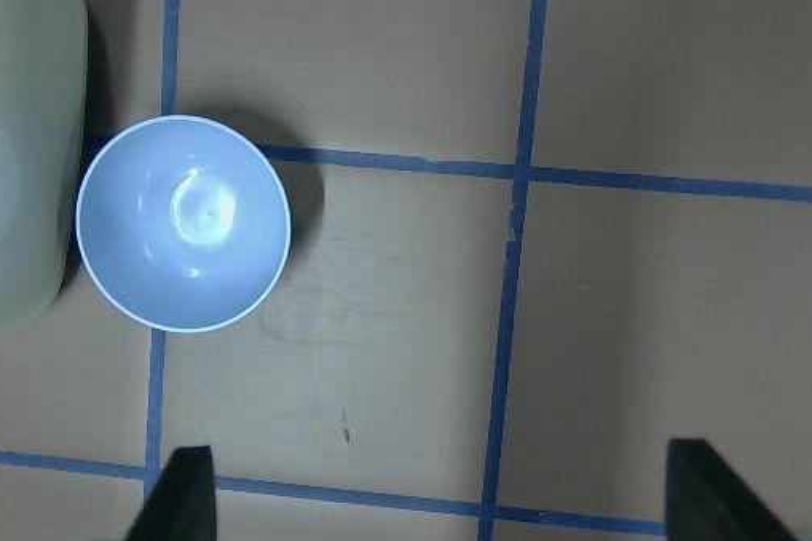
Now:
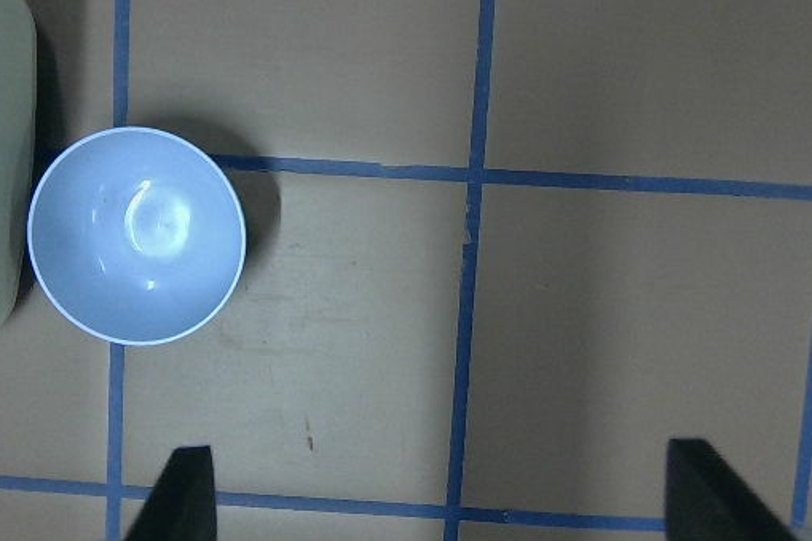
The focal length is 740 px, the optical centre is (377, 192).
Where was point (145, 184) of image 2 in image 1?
[192, 172]
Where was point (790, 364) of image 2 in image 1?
out of view
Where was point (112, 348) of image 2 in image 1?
[154, 334]
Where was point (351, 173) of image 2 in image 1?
[396, 167]
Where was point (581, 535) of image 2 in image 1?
[617, 539]
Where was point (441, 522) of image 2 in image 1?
[475, 520]
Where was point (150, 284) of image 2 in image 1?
[194, 272]
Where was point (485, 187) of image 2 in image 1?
[531, 185]
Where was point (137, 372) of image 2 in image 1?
[178, 359]
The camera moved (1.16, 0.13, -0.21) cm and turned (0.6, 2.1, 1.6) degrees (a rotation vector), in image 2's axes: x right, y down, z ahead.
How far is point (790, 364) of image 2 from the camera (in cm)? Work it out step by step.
Same point in image 1: out of view, so can't triangulate
Depth ≈ 50.4 cm
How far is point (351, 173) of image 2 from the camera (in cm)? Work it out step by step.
Same point in image 1: (396, 167)
Lens distortion: small
With the camera's turn undone = (396, 167) rotated by (-0.6, -2.1, -1.6) degrees = (368, 175)
Disparity in x = 368 − 351 = 17 px
Pixels from centre = 368 − 377 = -9 px
Depth = (focal length × move right − pixels from centre × move ahead) / disparity = (740 × 1.16 − (-9) × (-0.21)) / 17 = (858.4 − 1.89) / 17 = 856.51 / 17 = 50.4 cm
